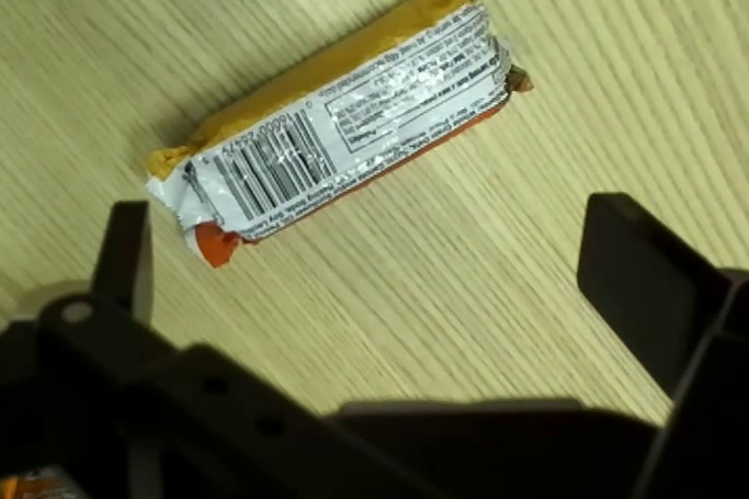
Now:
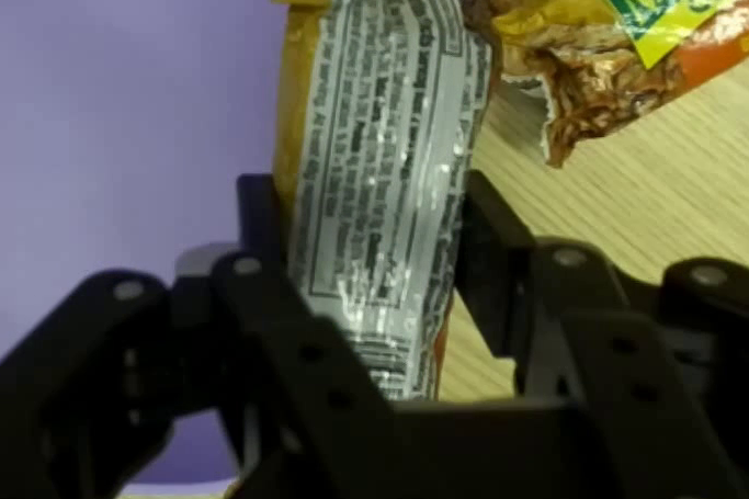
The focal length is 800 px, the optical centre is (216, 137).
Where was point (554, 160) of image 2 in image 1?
out of view
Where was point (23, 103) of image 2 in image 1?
out of view
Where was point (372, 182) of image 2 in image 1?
out of view
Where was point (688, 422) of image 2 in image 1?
on the gripper
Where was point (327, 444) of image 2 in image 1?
on the gripper
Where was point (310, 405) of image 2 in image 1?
on the gripper
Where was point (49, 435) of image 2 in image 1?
on the gripper
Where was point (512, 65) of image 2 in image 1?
out of view
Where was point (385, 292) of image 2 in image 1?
out of view
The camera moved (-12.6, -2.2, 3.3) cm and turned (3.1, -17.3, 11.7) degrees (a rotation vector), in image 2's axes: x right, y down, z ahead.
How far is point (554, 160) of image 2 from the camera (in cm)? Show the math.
In image 1: out of view, so can't triangulate
Estimated depth ≈ 21.4 cm
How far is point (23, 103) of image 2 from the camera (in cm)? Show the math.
In image 1: out of view, so can't triangulate
Estimated depth ≈ 24.4 cm
